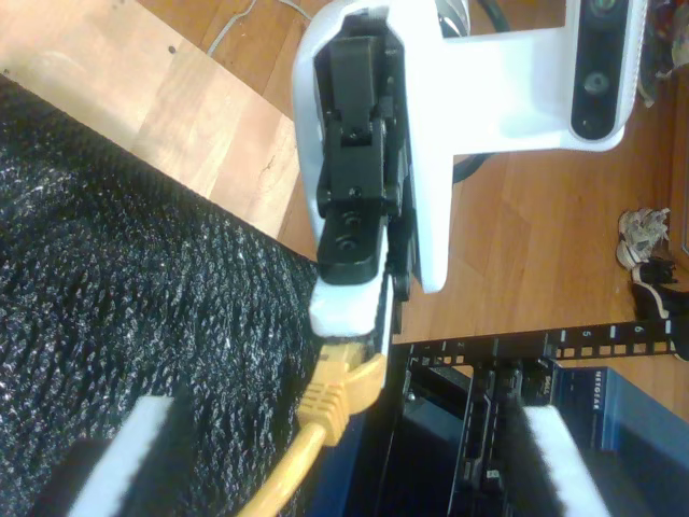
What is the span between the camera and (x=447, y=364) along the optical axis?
687 millimetres

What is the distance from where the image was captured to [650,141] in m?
3.347

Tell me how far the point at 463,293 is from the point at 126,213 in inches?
69.19

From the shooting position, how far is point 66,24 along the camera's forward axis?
1.963ft

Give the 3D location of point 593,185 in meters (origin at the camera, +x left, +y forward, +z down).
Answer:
(-1.052, 2.877, -0.308)

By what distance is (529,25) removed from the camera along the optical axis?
2599 millimetres

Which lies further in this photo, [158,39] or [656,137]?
[656,137]

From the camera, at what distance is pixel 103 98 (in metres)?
0.613

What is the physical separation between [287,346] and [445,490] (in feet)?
0.770

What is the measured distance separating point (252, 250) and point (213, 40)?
4.163 feet

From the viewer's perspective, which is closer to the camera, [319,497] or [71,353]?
[71,353]

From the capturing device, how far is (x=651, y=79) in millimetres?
3502

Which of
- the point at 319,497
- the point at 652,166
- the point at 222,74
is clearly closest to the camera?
the point at 319,497

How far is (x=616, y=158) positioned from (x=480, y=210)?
1135 mm

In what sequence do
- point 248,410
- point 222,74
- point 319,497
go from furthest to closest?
point 222,74, point 319,497, point 248,410

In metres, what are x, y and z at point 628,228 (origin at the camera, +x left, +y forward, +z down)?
(-1.265, 3.032, -0.126)

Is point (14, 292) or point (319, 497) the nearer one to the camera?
point (14, 292)

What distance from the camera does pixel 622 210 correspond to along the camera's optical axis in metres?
3.032

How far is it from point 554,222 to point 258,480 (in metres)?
2.267

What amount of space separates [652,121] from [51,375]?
3.512m

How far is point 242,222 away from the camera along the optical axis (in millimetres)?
571

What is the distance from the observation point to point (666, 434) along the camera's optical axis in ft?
1.887

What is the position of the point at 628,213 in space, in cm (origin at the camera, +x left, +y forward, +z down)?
(-127.3, 305.1, -19.7)
